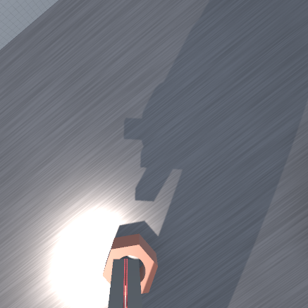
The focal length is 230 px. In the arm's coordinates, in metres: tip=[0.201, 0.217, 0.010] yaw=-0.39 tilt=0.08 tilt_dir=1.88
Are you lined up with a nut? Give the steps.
Nut: pixel (138, 250)
Spot straight below the gripper: (129, 230)
Error right in the picture ~ 0.007 m
Error up in the picture ~ -0.007 m
Picture right, in the arm's axes = (cos(yaw), sin(yaw)) = (cos(-0.39), sin(-0.39)) = (0.925, -0.380)
Picture up, in the arm's axes = (-sin(yaw), cos(yaw)) = (0.380, 0.925)
Move = error right * picture right + error up * picture up = 0.007 * (0.925, -0.380) + (-0.007) * (0.380, 0.925) = (0.004, -0.009) m
Goal = tip + move = (0.201, 0.217) + (0.004, -0.009) = (0.205, 0.208) m
Length of the move = sqrt(0.004**2 + (-0.009)**2) = 0.010 m
Lined up (within 0.02 m)? 0.010 < 0.02, so yes
